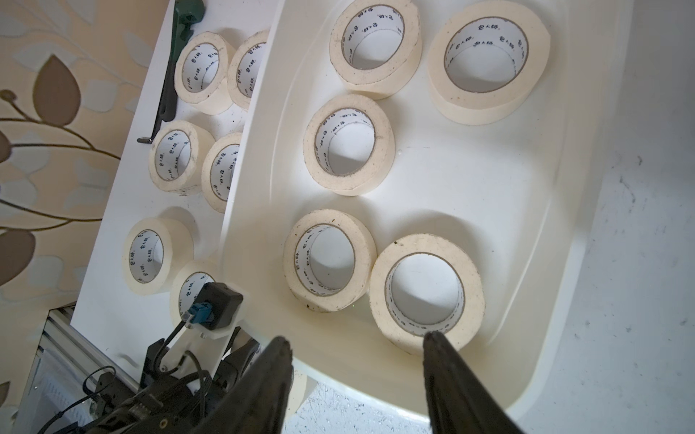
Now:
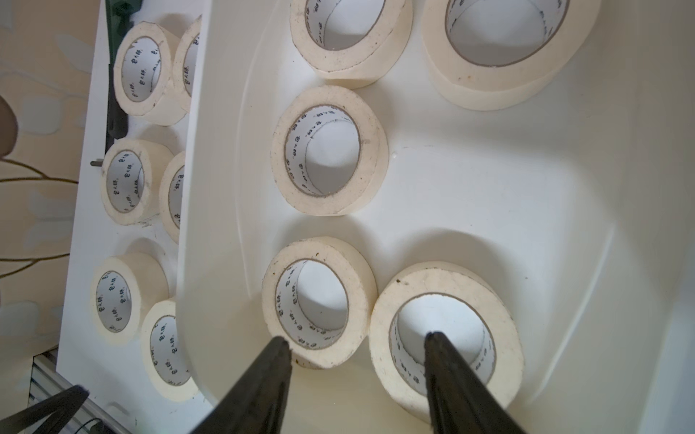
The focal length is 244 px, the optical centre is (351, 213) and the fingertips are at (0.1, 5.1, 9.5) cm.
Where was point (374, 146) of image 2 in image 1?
[386, 141]
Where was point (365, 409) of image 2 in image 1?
[361, 344]
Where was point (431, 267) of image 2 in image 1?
[421, 233]
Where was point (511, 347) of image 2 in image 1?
[476, 294]
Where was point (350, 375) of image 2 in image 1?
[350, 323]
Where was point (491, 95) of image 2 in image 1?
[473, 112]
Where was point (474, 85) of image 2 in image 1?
[462, 104]
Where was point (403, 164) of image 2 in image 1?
[406, 159]
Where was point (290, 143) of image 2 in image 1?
[320, 135]
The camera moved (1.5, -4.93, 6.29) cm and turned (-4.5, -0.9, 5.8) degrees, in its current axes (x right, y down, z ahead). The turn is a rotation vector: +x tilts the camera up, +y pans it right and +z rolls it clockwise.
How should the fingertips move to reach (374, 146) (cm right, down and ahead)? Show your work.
Match in image 1: (386, 141)
Lens distortion: small, but non-square pixels can throw off triangulation
Estimated depth ≈ 20.9 cm
Right of the camera ≈ 2.0 cm
Down from the camera ≈ -5.3 cm
Offset = (right, down, depth) - fingertips = (2.0, -5.3, 20.9) - (0.1, 5.1, 9.5) = (1.9, -10.4, 11.4) cm
Between the fingers? no
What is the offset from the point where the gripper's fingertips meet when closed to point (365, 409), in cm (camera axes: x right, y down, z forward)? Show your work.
Match in image 1: (361, 344)
Lens distortion: small
Without the rotation = (361, 344) rotated by (4.5, 0.9, -5.8) degrees = (376, 319)
Parallax in y = 319 - 409 = -90 px
Pixels from centre = 319 - 213 = 106 px
Depth = (focal length * move down - pixels from centre * move ahead) / parallax = (244 * (-4.93) - 106 * 6.29) / (-90) = (-1202.92 - 666.74) / (-90) = -1869.66 / (-90) = 20.8 cm
Right of the camera ≈ 1.2 cm
Down from the camera ≈ 15.7 cm
Offset = (right, down, depth) - fingertips = (1.2, 15.7, 20.8) - (0.1, 5.1, 9.5) = (1.1, 10.6, 11.3) cm
Between the fingers? no
